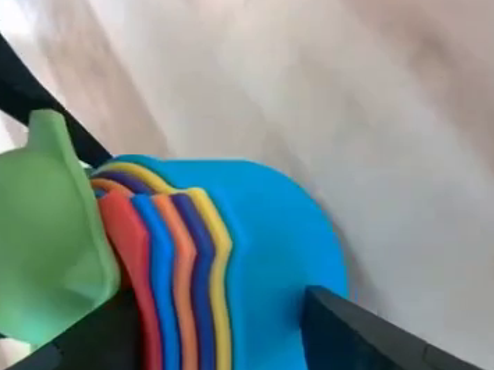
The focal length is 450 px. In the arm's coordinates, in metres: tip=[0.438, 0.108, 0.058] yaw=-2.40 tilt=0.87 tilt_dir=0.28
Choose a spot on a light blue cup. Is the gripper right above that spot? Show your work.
Light blue cup: at (273, 241)
Spot straight below the gripper: (226, 309)
Error right in the image ≈ 0.007 m
Error up in the image ≈ 0.017 m
Image right, in the arm's axes = (cos(yaw), sin(yaw)) = (cos(-2.40), sin(-2.40)) = (-0.737, -0.675)
Image up, in the arm's axes = (-sin(yaw), cos(yaw)) = (0.675, -0.737)
Move = error right * image right + error up * image up = 0.007 * (-0.737, -0.675) + 0.017 * (0.675, -0.737) = (0.006, -0.017) m
Target = tip + move = (0.438, 0.108) + (0.006, -0.017) = (0.444, 0.091) m
Distance to move = sqrt(0.006^2 + (-0.017)^2) = 0.018 m
Lined up (within 0.02 m)? 0.018 < 0.02, so yes
